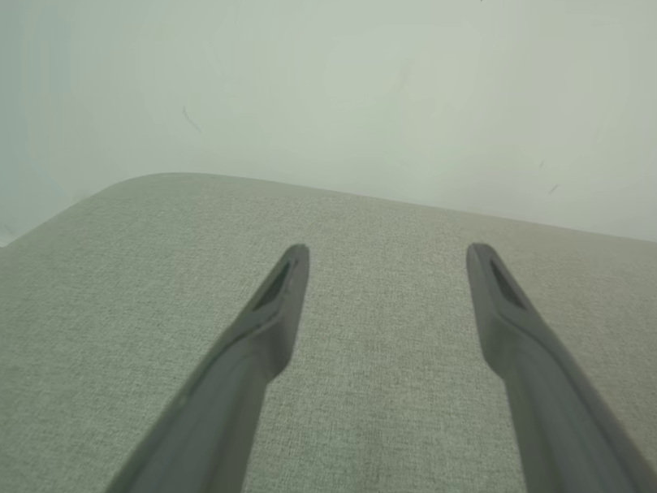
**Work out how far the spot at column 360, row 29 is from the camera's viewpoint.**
About 21.3 in from the camera.

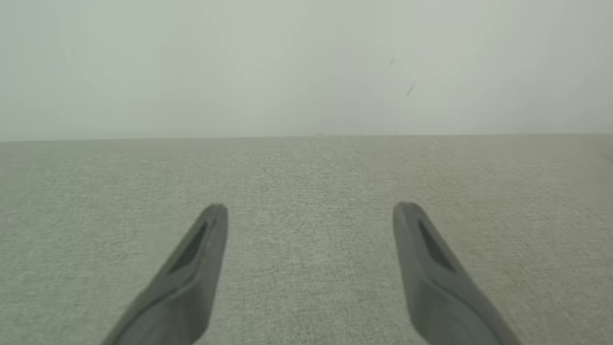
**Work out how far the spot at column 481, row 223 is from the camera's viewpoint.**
About 10.3 in from the camera.

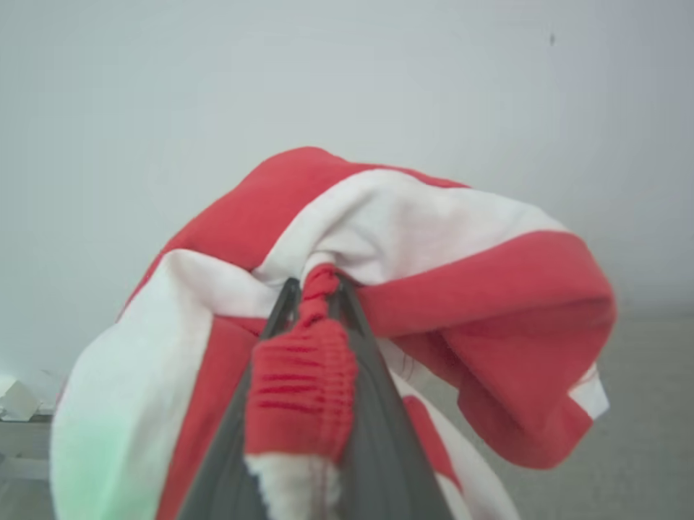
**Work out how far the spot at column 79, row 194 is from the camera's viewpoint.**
About 16.7 in from the camera.

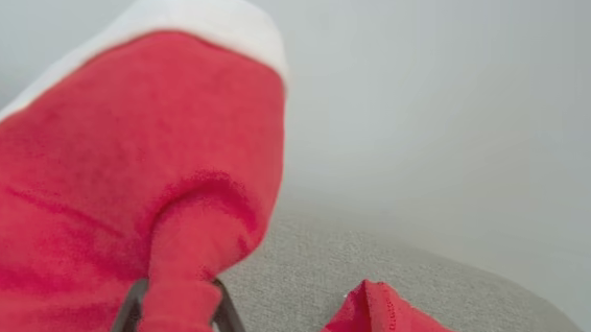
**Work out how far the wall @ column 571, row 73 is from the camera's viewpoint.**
About 15.7 in from the camera.

